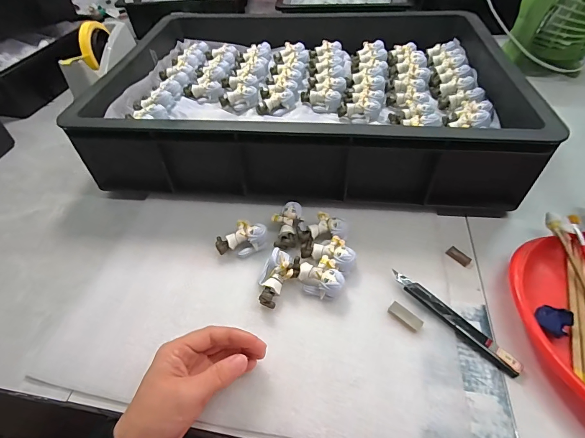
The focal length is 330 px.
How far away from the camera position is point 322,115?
52.6 cm

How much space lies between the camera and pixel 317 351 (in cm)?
33.0

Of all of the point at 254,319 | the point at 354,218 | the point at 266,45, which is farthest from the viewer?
the point at 266,45

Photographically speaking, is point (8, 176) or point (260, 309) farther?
point (8, 176)

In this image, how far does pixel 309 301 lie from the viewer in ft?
1.203

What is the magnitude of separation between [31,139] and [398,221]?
0.661 metres

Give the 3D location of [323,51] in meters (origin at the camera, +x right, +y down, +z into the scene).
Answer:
(0.058, -0.319, 0.623)

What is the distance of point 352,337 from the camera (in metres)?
0.340

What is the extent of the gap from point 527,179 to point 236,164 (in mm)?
355

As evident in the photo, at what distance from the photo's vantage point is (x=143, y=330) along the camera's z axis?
353 mm

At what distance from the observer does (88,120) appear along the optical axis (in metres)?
0.403

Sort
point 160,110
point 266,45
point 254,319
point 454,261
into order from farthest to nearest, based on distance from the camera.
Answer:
point 266,45, point 160,110, point 454,261, point 254,319

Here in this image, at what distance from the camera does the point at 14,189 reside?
50.8 centimetres

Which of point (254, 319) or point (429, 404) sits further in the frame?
point (254, 319)

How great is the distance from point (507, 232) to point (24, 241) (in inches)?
25.01

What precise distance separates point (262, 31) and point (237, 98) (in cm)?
22.7

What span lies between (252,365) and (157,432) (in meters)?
0.093

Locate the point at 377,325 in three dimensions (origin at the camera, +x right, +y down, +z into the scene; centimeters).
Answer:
(8.7, 10.9, 34.6)

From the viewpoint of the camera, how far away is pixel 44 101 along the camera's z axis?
67.1 centimetres

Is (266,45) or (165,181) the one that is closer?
(165,181)

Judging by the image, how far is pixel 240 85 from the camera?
0.547 meters

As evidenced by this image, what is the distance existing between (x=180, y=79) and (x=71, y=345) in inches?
16.79

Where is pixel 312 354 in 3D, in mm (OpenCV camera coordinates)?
(20, 132, 328)
